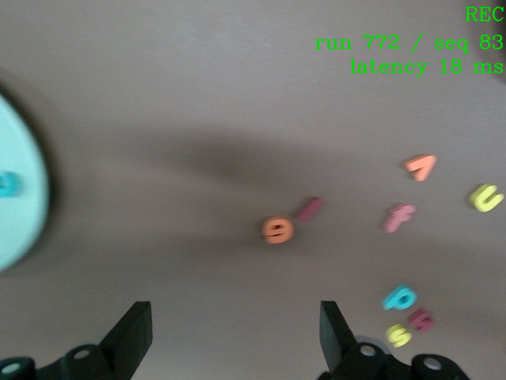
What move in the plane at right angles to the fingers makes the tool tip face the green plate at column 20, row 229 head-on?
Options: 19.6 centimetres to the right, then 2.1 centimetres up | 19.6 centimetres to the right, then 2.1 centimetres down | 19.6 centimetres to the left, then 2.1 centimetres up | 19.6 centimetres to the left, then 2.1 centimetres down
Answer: 19.6 centimetres to the left, then 2.1 centimetres up
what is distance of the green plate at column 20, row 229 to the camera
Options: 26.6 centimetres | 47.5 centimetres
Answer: 26.6 centimetres
